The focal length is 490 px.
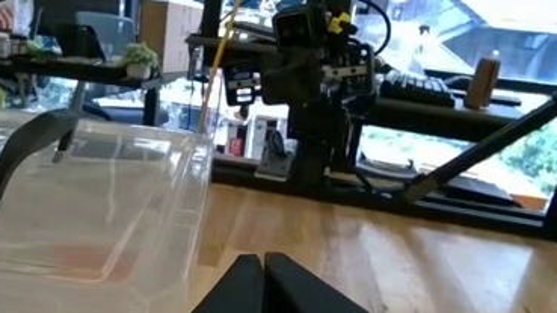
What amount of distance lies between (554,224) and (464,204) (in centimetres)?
12.1

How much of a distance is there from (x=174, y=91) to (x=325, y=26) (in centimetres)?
221.8

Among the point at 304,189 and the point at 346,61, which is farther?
the point at 304,189

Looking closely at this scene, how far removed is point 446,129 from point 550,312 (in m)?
0.649

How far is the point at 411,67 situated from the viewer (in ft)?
4.278

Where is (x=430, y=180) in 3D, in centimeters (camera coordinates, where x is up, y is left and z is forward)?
(-3.8, -22.3, 76.9)

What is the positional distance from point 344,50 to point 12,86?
342.7 cm

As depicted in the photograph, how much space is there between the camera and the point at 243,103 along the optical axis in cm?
63.5

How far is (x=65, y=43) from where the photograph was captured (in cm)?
241.6

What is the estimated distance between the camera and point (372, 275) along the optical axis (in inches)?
21.31

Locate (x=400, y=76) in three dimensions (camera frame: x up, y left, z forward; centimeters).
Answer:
(18.4, -27.8, 120.9)

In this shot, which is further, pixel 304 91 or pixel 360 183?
pixel 360 183

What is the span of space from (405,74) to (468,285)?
75.8 centimetres

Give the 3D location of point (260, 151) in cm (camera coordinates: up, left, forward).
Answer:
(0.7, 3.6, 91.8)

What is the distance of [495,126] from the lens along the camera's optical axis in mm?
1118

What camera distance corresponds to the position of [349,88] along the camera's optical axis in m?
0.593

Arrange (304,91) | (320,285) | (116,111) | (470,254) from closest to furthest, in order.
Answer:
(320,285) < (304,91) < (470,254) < (116,111)

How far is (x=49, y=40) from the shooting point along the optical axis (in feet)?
8.649

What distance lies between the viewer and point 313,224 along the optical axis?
0.663m

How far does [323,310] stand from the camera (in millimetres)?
75

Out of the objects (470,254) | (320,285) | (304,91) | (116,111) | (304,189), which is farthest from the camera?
(116,111)

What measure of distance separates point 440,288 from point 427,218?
9.57 inches

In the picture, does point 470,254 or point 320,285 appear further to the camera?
point 470,254
